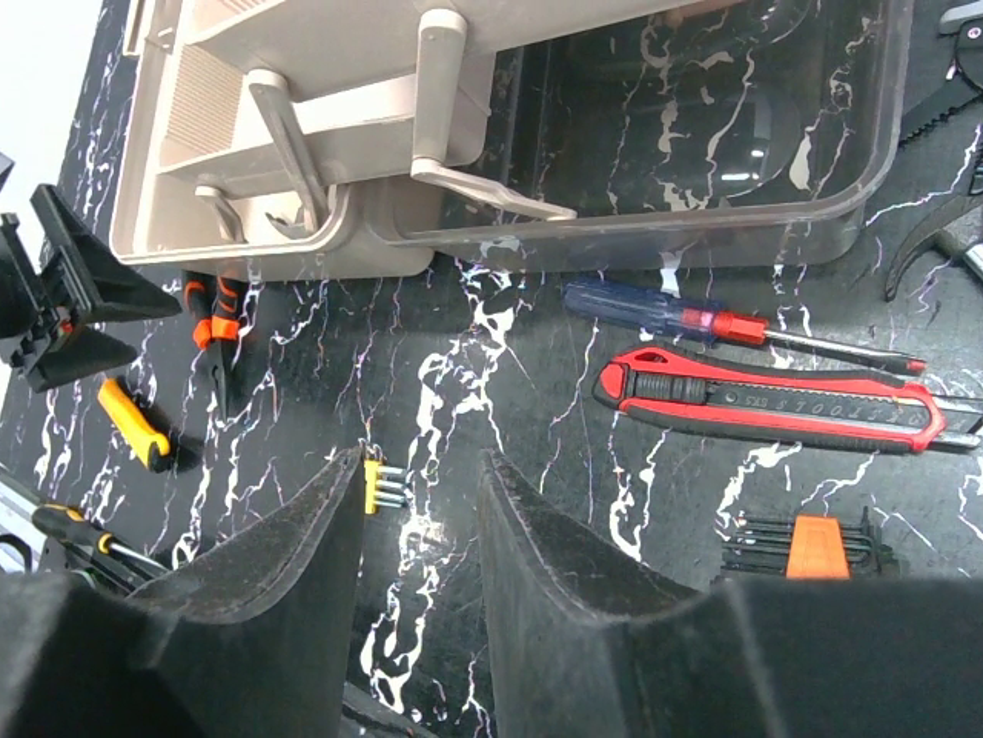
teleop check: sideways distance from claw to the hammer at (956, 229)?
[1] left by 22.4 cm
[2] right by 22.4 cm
[2]
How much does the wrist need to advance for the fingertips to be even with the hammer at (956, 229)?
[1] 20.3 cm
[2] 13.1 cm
[2]
